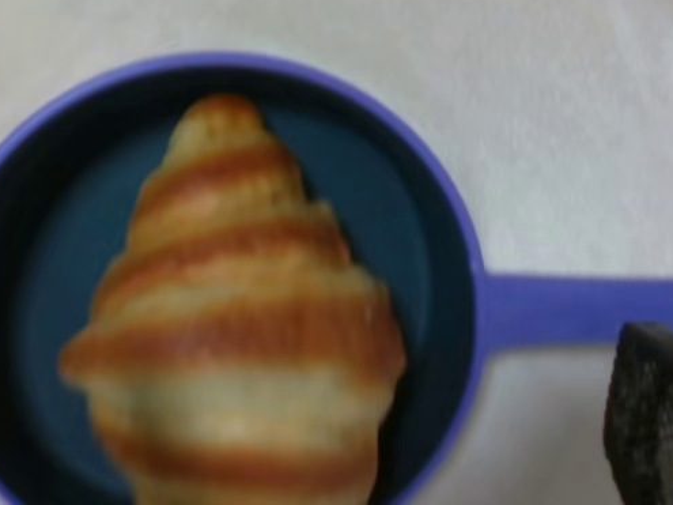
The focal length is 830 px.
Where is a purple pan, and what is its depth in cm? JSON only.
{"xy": [36, 232], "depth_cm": 24.0}
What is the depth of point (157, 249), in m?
0.189
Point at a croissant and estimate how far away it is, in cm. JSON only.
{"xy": [237, 358], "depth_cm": 17.7}
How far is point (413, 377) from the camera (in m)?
0.239
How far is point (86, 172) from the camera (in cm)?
23.9
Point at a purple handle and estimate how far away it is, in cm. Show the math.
Position in the image: (528, 311)
Endpoints: (590, 278), (590, 343)
Span in pixels = 343 - 278 = 65 px
Real span: about 1.8 cm
Distance from the camera = focal length * real span / span in pixels = 830 * 1.8 / 65 = 23.0 cm
